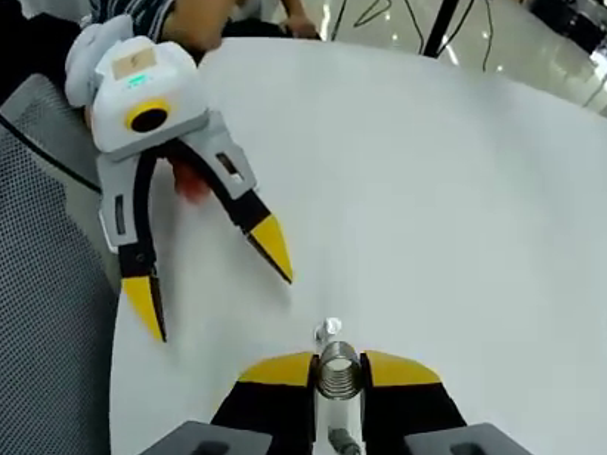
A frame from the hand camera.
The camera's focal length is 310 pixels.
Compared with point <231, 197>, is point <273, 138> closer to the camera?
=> no
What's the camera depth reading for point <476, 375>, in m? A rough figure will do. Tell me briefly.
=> About 0.23 metres from the camera.
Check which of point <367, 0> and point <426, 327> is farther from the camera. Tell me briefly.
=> Looks like point <367, 0>.
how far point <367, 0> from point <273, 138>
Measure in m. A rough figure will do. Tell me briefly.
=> Around 2.32 metres.
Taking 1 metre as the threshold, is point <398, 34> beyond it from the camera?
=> yes
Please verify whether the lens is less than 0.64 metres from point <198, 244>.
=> yes
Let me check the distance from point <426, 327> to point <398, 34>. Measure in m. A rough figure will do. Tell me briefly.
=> It's about 2.05 metres.
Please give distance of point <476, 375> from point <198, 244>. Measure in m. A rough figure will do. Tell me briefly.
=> 0.29 metres
